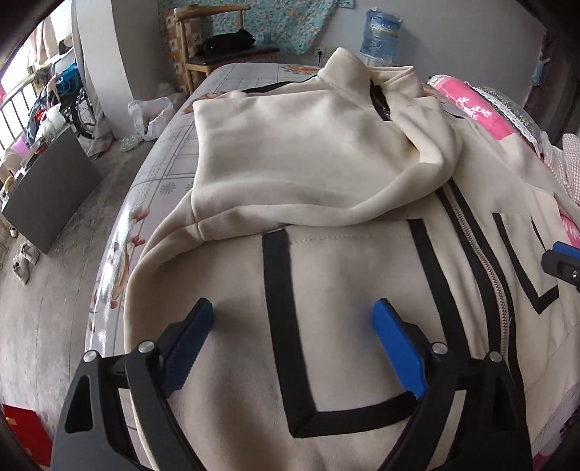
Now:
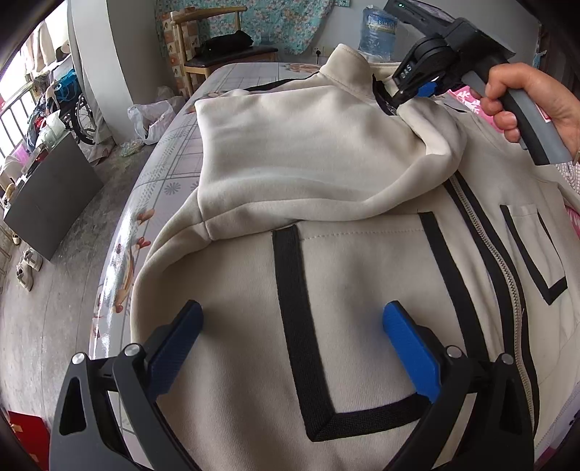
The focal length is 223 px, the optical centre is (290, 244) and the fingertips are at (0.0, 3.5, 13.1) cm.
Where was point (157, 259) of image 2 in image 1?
[150, 258]
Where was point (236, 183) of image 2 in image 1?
[229, 185]
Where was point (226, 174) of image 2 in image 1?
[220, 177]
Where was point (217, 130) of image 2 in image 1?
[212, 133]
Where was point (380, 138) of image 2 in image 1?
[373, 143]
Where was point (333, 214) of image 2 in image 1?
[321, 219]
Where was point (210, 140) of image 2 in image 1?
[206, 142]
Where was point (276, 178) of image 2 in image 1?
[268, 182]
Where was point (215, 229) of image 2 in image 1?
[207, 231]
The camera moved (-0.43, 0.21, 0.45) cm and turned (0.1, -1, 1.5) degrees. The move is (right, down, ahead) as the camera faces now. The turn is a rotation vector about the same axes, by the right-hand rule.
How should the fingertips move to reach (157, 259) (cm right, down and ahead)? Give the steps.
Match in image 1: (150, 258)
Lens distortion: too large to triangulate
Estimated depth ≈ 10.9 cm
Right of the camera ≈ -7.5 cm
Down from the camera ≈ 0.9 cm
From the fingertips = (right, down, depth) - fingertips = (-7.5, 0.9, 10.9) - (0.0, 3.5, 13.1) = (-7.5, -2.6, -2.2) cm
Would the fingertips close on that exact spot? no
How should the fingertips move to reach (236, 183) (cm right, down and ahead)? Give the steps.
Match in image 1: (229, 185)
Lens distortion: small
With the camera's turn undone = (229, 185) rotated by (-0.1, 1, -1.5) degrees = (232, 187)
Disparity in x = 232 - 236 = -4 px, too small to triangulate
Estimated depth ≈ 13.1 cm
Right of the camera ≈ -3.3 cm
Down from the camera ≈ -3.8 cm
From the fingertips = (right, down, depth) - fingertips = (-3.3, -3.8, 13.1) - (0.0, 3.5, 13.1) = (-3.3, -7.3, 0.0) cm
Would the fingertips close on that exact spot? no
